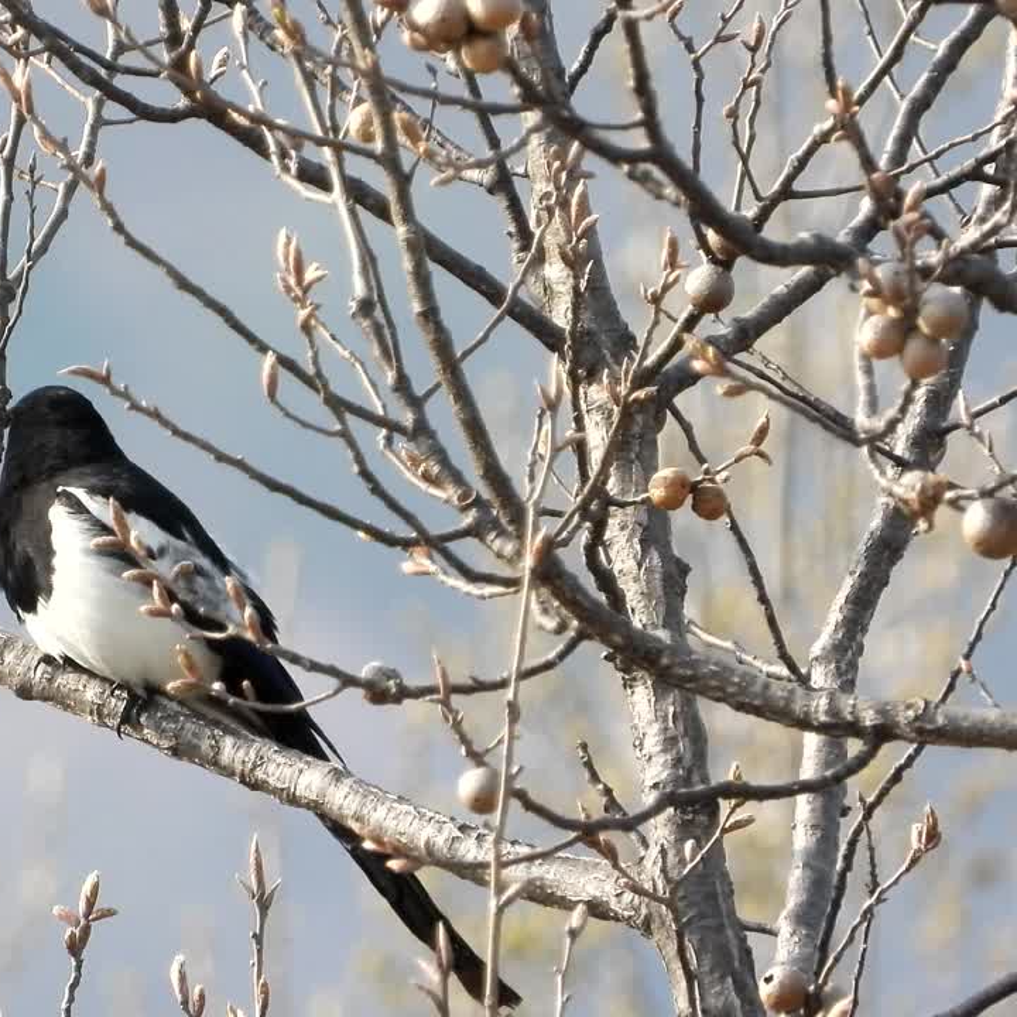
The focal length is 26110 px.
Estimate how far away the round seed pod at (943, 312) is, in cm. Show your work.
Edge pixels: (943, 284), (943, 340)
Physical span ~ 2.6 cm
Span in pixels = 340 - 284 = 56 px
Depth = focal length * physical span / span in pixels = 26110 * 2.6 / 56 = 1212.2 cm
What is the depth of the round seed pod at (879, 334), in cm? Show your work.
Edge pixels: (855, 336), (908, 336)
Physical span ~ 2.4 cm
Span in pixels = 908 - 855 = 53 px
Depth = focal length * physical span / span in pixels = 26110 * 2.4 / 53 = 1182.3 cm
